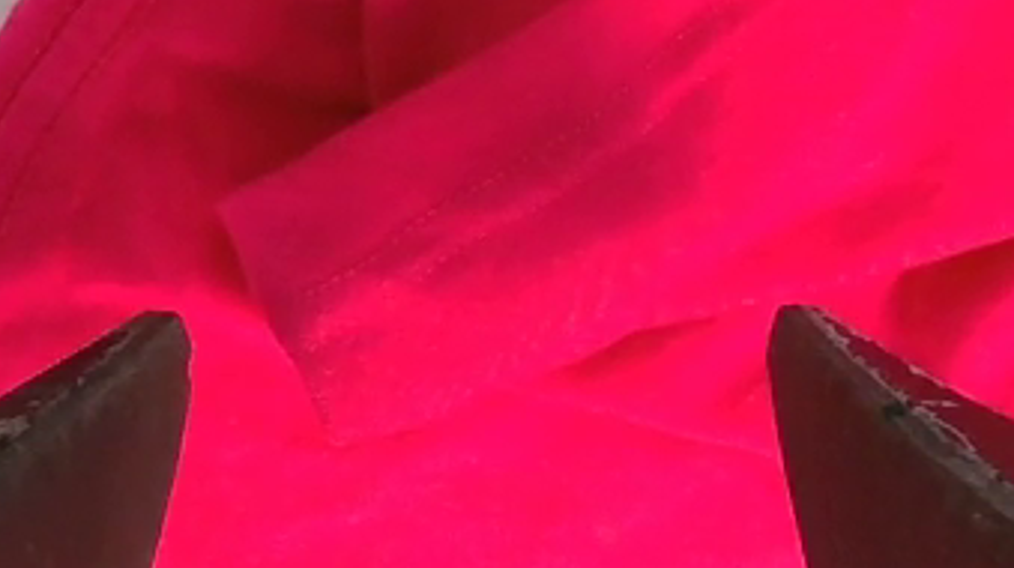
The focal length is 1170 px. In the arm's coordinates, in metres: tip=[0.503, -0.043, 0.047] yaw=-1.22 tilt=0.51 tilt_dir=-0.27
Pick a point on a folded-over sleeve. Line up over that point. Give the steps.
Folded-over sleeve: pixel (779, 67)
Spot straight below the gripper: (445, 282)
Offset right in the picture ≈ 0.056 m
Offset up in the picture ≈ 0.021 m
Picture right, in the arm's axes = (cos(yaw), sin(yaw)) = (cos(-1.22), sin(-1.22)) = (0.344, -0.939)
Picture up, in the arm's axes = (-sin(yaw), cos(yaw)) = (0.939, 0.344)
Move = offset right × picture right + offset up × picture up = 0.056 × (0.344, -0.939) + 0.021 × (0.939, 0.344) = (0.039, -0.045) m
New position = tip + move = (0.503, -0.043) + (0.039, -0.045) = (0.542, -0.088) m
Distance to move = √(0.039² + (-0.045)²) = 0.060 m
Lined up before moving (within 0.02 m)? 0.060 ≥ 0.02, so no
